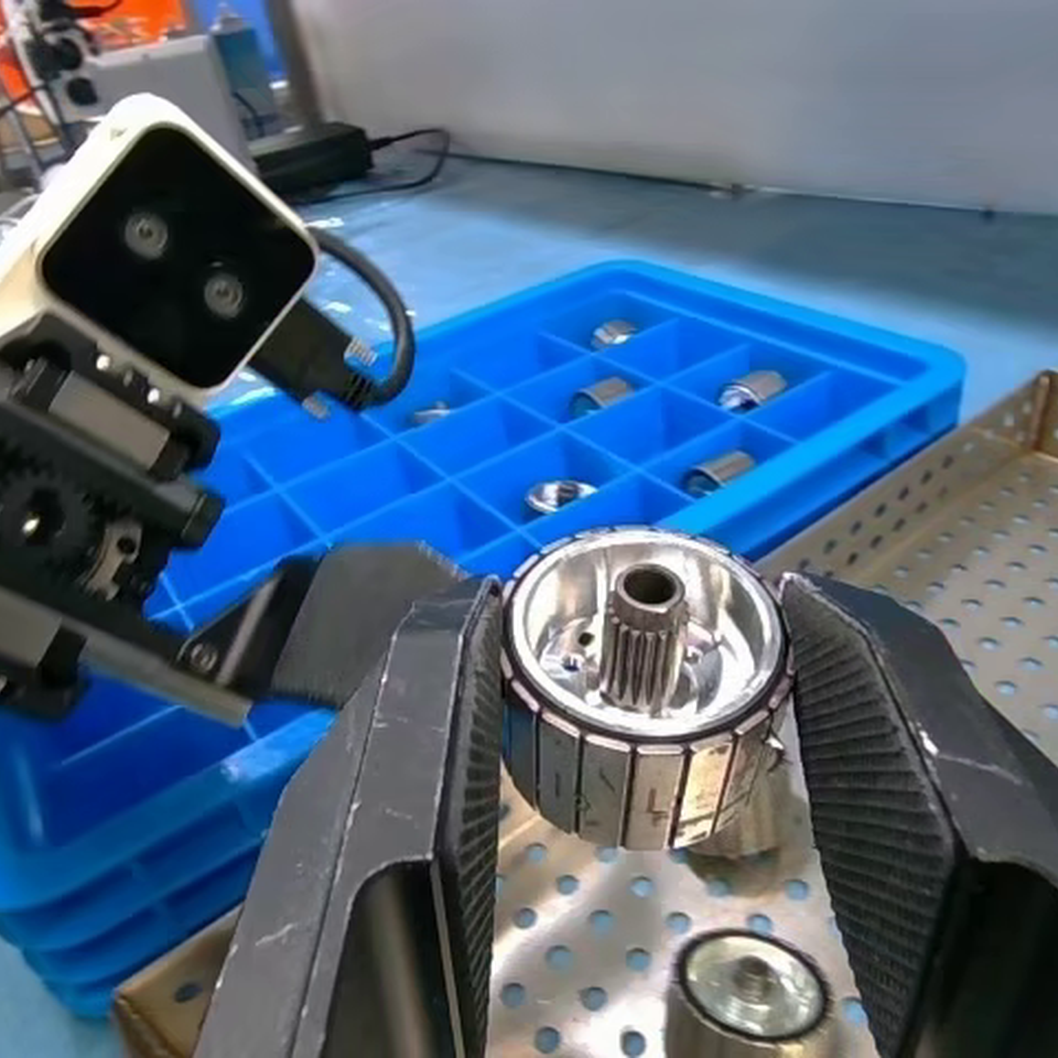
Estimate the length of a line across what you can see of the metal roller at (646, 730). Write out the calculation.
Actual span ≈ 3.6 cm
Edges: (646, 530), (646, 847)
Apparent span = 847 - 530 = 317 px
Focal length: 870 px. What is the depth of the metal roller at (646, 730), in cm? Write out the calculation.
Distance = focal length * actual span / apparent span = 870 * 3.6 / 317 = 9.9 cm
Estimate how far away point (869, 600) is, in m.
0.08
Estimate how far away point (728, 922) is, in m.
0.23
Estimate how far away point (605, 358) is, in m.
0.44
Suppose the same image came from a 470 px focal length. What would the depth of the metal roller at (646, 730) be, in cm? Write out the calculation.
Distance = focal length * actual span / apparent span = 470 * 3.6 / 317 = 5.3 cm
